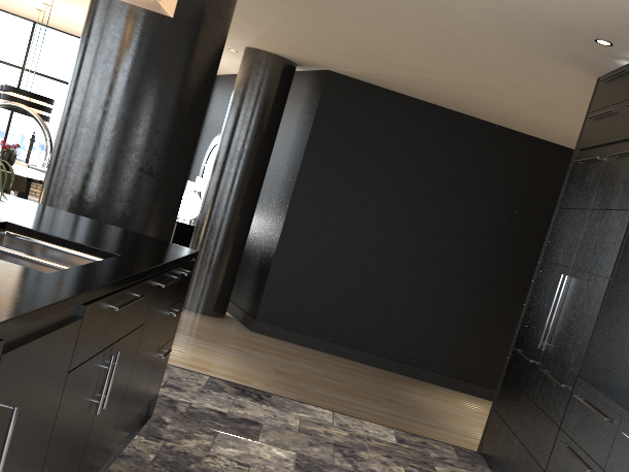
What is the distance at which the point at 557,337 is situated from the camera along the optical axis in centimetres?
481

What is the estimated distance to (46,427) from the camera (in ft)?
7.91

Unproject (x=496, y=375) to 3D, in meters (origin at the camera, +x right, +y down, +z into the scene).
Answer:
(1.91, 1.45, 9.32)

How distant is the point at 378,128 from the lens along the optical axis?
9.26m

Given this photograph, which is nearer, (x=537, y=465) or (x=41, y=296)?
(x=41, y=296)

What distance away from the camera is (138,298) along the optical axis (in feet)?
10.1

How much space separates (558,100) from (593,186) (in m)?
2.08

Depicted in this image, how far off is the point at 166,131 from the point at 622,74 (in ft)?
8.82

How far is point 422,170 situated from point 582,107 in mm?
2531

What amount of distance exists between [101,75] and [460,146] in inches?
184

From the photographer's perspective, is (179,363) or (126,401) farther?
(179,363)

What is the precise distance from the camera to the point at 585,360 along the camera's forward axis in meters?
4.28

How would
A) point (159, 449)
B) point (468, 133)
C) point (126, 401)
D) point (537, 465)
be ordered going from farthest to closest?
point (468, 133)
point (537, 465)
point (159, 449)
point (126, 401)

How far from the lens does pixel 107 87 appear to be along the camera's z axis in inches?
213

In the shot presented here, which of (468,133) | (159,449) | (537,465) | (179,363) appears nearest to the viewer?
(159,449)

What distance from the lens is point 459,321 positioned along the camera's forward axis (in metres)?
9.31

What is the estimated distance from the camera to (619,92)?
512 centimetres

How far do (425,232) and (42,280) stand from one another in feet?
23.3

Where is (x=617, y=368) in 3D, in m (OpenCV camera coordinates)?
(1.47, 0.64, 4.27)

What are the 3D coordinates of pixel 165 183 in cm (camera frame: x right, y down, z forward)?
(-91, -31, 571)

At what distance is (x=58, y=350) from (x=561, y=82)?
4824 millimetres

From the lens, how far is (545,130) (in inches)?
340

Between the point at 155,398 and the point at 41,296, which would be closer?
the point at 41,296
